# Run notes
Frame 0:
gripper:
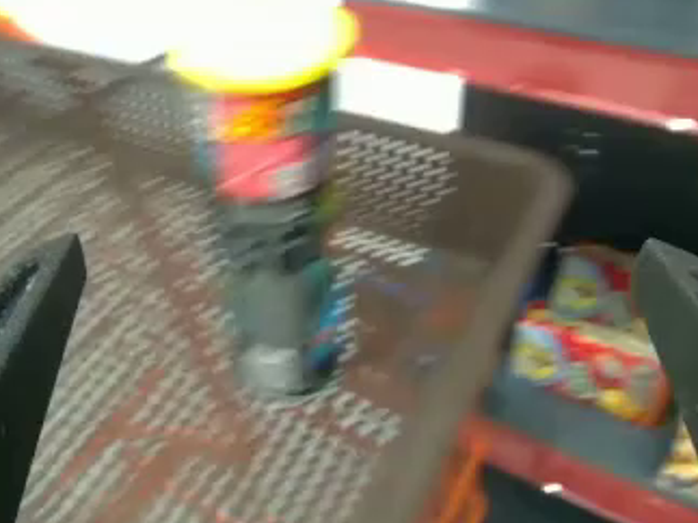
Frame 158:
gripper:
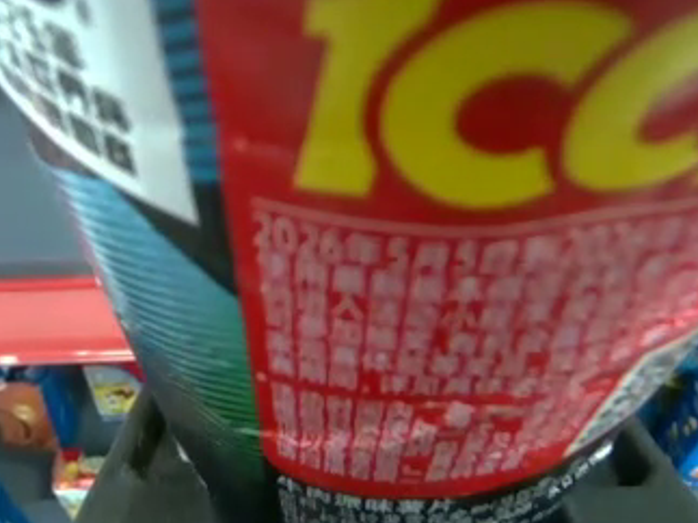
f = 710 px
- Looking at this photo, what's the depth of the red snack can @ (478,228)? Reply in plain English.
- The image puts the red snack can @ (478,228) at a depth of 3.8 cm.
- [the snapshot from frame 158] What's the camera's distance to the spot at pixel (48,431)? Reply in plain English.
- The spot at pixel (48,431) is at a depth of 60.5 cm.
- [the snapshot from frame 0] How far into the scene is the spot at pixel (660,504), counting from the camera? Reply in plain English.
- The spot at pixel (660,504) is at a depth of 67.2 cm.
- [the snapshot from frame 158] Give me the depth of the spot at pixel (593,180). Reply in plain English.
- Measured from the camera, the spot at pixel (593,180) is 3.6 cm away.
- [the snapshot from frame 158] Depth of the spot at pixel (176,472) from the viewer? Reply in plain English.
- Measured from the camera, the spot at pixel (176,472) is 7.6 cm away.
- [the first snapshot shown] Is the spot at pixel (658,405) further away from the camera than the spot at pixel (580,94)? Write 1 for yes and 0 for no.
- 1
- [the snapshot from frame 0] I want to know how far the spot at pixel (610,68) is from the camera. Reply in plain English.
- The range from the camera to the spot at pixel (610,68) is 45.0 cm.
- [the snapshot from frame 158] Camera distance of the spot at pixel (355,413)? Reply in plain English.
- Measured from the camera, the spot at pixel (355,413) is 5.0 cm away.
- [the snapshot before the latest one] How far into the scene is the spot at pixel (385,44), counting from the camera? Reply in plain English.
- The camera is separated from the spot at pixel (385,44) by 49.7 cm.
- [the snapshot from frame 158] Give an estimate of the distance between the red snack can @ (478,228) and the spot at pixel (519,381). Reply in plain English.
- Between the red snack can @ (478,228) and the spot at pixel (519,381), the distance is 1.5 cm.
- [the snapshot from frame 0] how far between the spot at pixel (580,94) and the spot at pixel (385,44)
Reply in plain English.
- The segment joining the spot at pixel (580,94) and the spot at pixel (385,44) has a length of 13.4 cm.
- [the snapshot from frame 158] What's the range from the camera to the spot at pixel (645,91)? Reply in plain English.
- The estimated depth of the spot at pixel (645,91) from the camera is 3.3 cm.
